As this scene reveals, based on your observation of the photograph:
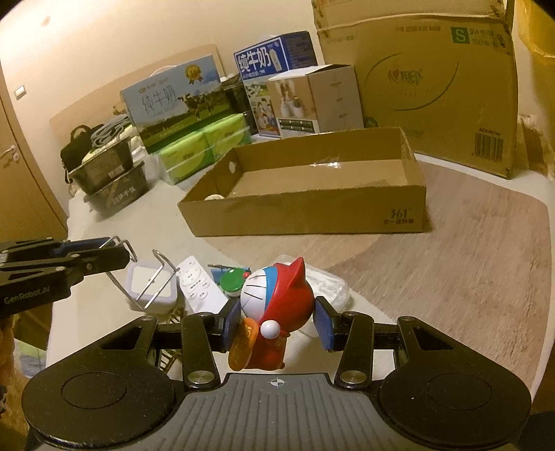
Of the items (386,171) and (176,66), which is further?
(176,66)

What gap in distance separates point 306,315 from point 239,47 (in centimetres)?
189.6

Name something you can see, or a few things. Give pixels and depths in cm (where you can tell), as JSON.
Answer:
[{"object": "brown wood-grain mat", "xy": [461, 263], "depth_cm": 23.4}, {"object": "white switch plate", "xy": [20, 91]}, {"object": "wooden door", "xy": [20, 180]}]

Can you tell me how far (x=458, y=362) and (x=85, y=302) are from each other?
0.49 metres

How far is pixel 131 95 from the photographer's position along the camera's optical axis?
51.4 centimetres

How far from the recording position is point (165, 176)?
2.079 feet

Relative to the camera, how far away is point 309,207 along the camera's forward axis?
306 mm

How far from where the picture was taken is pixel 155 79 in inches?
20.95

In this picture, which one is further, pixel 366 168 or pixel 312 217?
pixel 366 168

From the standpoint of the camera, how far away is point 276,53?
489mm

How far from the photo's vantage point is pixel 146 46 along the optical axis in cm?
126.7

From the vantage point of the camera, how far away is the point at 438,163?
1.307 ft

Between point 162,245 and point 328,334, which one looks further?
point 162,245

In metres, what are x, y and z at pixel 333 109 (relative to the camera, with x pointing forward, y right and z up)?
(0.441, 0.107, 0.249)

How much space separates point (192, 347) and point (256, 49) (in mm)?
684

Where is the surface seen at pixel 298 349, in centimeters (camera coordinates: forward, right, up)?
(22.0, 2.0, -9.9)

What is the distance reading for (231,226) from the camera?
1.198ft

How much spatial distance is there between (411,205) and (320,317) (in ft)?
0.70
